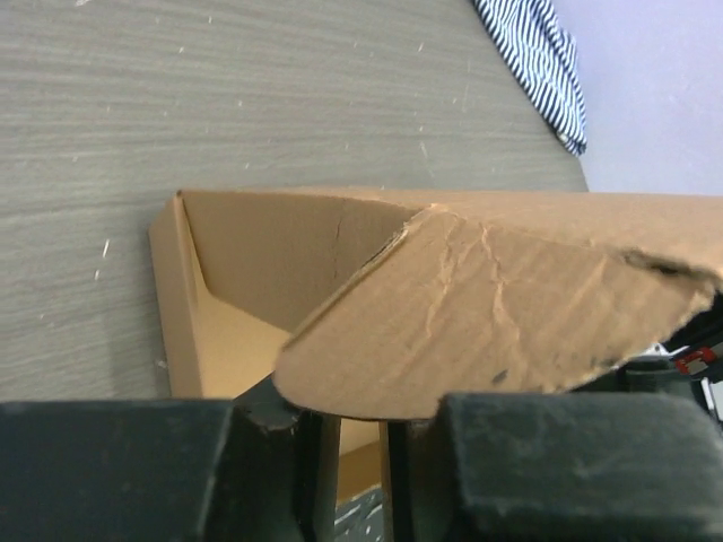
From the lens, pixel x=81, y=313 is about 0.25 meters away.
Looking at pixel x=575, y=308 and pixel x=243, y=278, the one further back is pixel x=243, y=278.
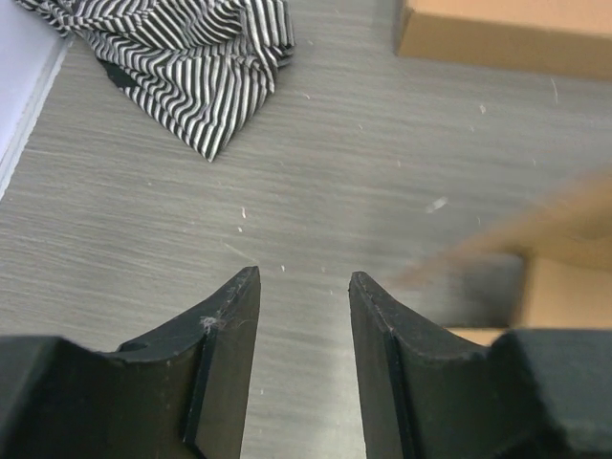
From the lens, pixel x=135, y=191 is about 0.37 meters away.
Looking at pixel x=234, y=331 and pixel x=155, y=273, the one further back is pixel x=155, y=273.
